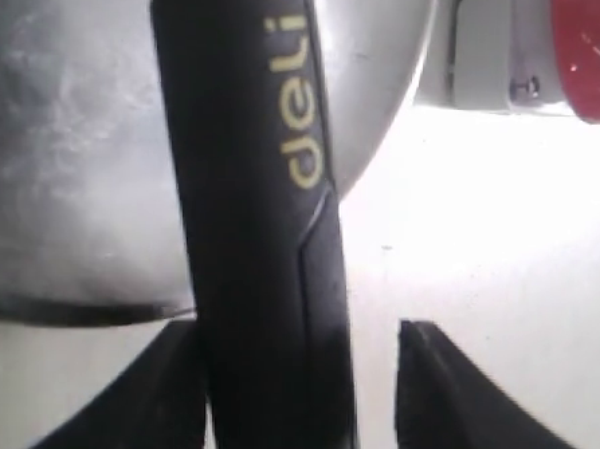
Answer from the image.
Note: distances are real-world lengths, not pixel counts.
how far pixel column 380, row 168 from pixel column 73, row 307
~12.4 cm
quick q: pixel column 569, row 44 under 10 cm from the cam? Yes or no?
No
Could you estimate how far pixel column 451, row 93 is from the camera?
It's about 24.2 cm away.
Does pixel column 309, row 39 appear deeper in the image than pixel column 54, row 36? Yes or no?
No
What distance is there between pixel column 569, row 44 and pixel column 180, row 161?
Around 16.9 cm, point to point.
